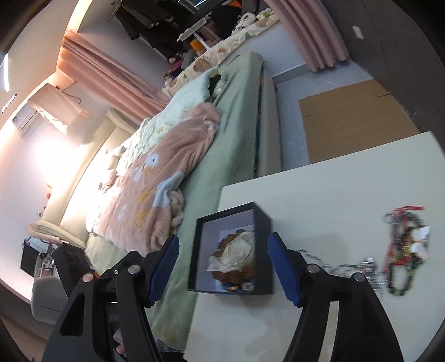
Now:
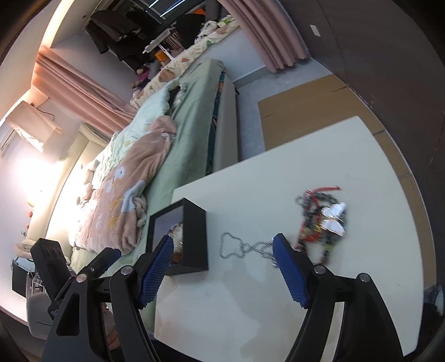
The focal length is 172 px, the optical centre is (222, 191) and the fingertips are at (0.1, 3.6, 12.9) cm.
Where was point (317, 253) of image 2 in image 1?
[401, 279]
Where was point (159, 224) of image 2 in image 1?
[208, 229]
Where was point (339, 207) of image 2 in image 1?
[425, 229]
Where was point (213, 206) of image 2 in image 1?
[281, 213]
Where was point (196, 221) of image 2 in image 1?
[264, 232]
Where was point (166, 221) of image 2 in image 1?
[217, 227]
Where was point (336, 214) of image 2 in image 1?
[423, 237]
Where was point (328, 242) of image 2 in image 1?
[413, 268]
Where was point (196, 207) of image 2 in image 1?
[263, 214]
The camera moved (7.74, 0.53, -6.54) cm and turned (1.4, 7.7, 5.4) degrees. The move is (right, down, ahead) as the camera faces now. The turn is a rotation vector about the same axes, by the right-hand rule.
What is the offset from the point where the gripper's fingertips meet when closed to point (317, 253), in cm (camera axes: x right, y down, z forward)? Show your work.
In image 1: (401, 279)
Lens distortion: too large to triangulate
Estimated depth: about 17.5 cm
Right of the camera: about 11.6 cm
Down from the camera: about 7.6 cm
From the fingertips = (right, down, depth) - fingertips = (11.6, 7.6, 17.5) - (0.1, 3.6, 12.9) = (11.5, 4.0, 4.6) cm
If I closed now, would that point be between the fingertips? no
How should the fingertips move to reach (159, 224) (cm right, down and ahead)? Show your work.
In image 1: (208, 229)
Lens distortion: too large to triangulate
Estimated depth: about 32.6 cm
Right of the camera: about -12.7 cm
Down from the camera: about 6.7 cm
From the fingertips = (right, down, depth) - fingertips = (-12.7, 6.7, 32.6) - (0.1, 3.6, 12.9) = (-12.8, 3.1, 19.7) cm
If I closed now, would that point be between the fingertips? no
